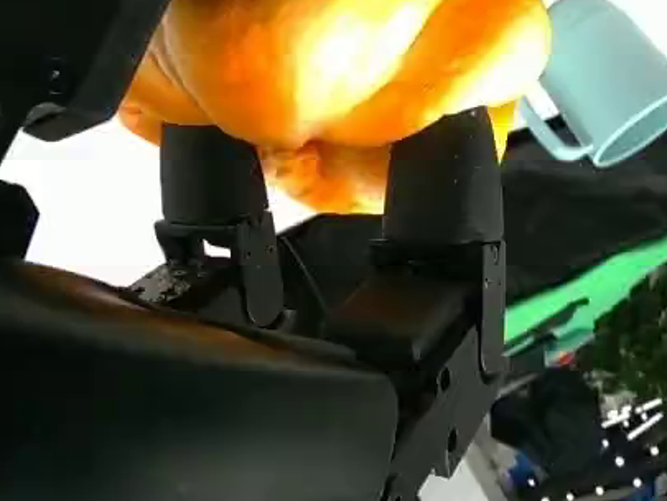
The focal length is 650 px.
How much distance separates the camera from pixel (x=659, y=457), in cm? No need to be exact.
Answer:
around 477 cm
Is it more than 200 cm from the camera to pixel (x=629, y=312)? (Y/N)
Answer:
Y
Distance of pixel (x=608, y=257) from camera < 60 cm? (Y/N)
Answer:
N
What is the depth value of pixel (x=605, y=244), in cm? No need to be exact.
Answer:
around 83 cm
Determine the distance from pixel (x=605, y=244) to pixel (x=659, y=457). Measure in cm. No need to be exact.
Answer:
around 477 cm
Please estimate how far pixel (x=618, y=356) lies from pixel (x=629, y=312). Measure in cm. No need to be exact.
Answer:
around 30 cm
